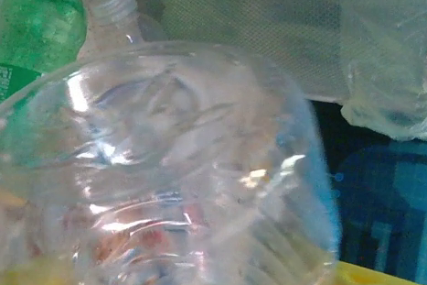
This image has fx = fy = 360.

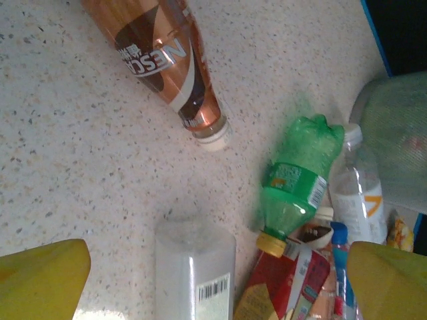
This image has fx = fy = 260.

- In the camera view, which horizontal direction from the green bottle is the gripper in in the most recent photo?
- Left
